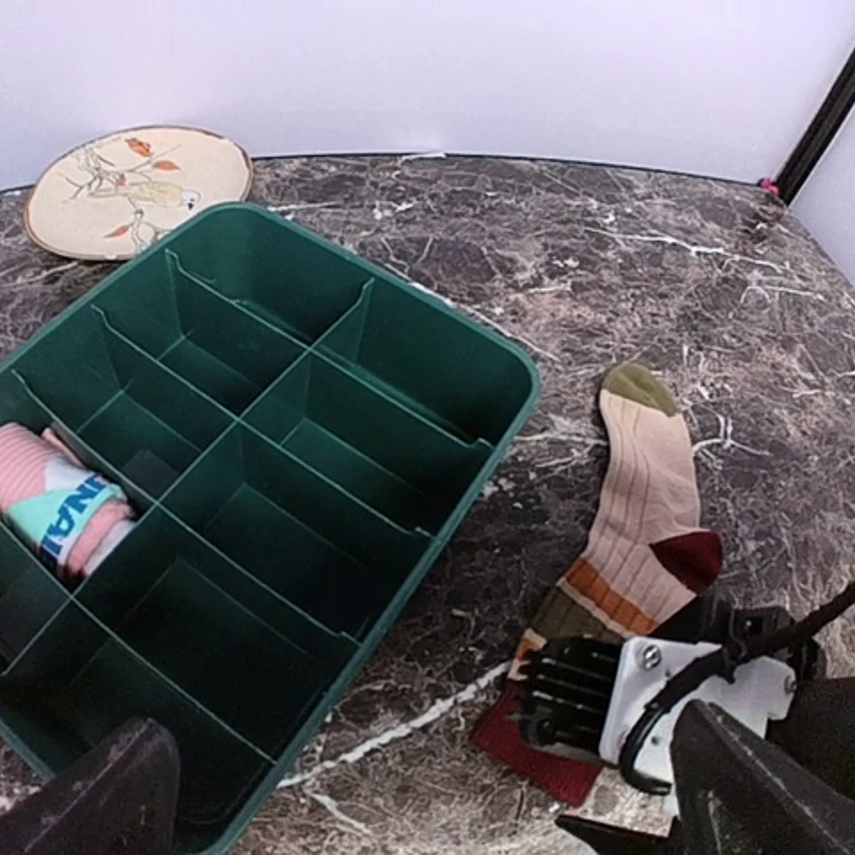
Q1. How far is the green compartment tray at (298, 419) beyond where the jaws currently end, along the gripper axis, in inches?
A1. 11.0 in

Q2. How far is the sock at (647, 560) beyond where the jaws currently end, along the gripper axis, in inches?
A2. 9.3 in

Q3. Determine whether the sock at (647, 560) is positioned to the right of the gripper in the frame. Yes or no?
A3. Yes

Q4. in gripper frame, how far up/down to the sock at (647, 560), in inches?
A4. 5.4 in down

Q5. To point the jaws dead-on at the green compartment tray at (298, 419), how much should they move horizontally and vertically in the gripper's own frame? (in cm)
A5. 7.4 cm left, 5.9 cm down

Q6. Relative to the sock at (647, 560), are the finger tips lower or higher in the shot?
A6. Lower

